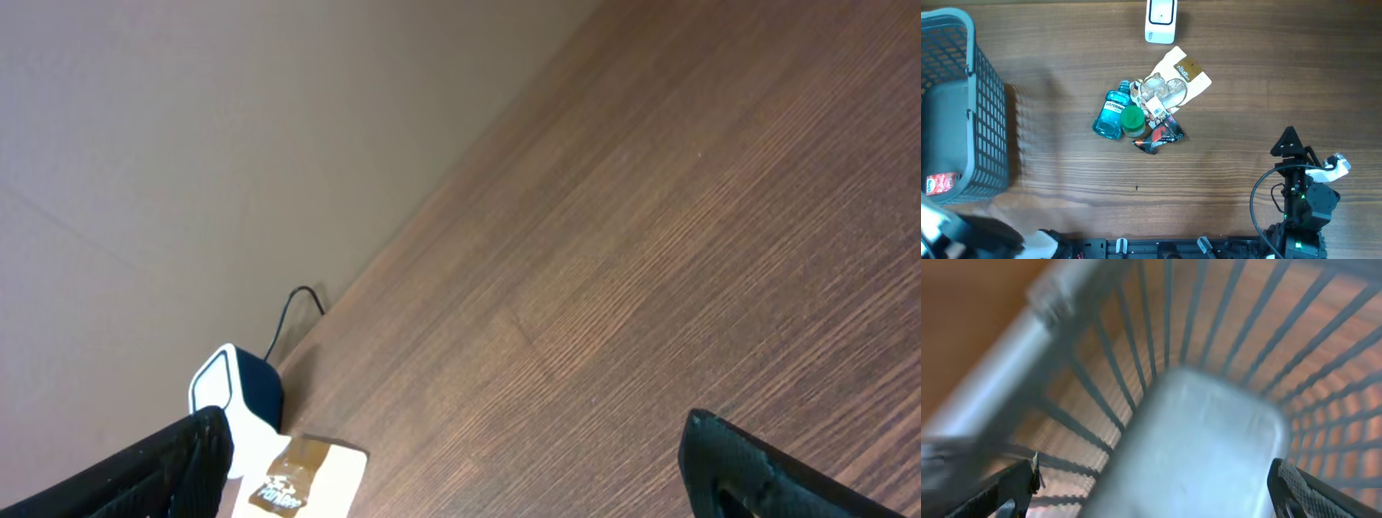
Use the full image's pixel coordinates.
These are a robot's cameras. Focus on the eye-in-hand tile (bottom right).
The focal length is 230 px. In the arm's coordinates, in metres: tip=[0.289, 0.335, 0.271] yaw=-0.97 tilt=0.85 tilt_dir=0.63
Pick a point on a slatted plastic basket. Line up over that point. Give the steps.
Slatted plastic basket: at (1210, 331)
Where the gripper would land: (1156, 482)
Gap right in the picture ≈ 0.077 m
Gap up in the picture ≈ 0.198 m
Picture right, in the arm's axes = (cos(yaw), sin(yaw)) = (cos(-0.97), sin(-0.97)) = (0.565, -0.825)
Picture up, in the arm's axes = (-sin(yaw), cos(yaw)) = (0.825, 0.565)
Move = gap right × picture right + gap up × picture up = 0.077 × (0.565, -0.825) + 0.198 × (0.825, 0.565) = (0.207, 0.048) m
New position = tip + move = (0.289, 0.335) + (0.207, 0.048) = (0.496, 0.383) m
Length of the move = √(0.207² + 0.048²) = 0.212 m
Lined up already (within 0.02 m)? 0.212 ≥ 0.02, so no
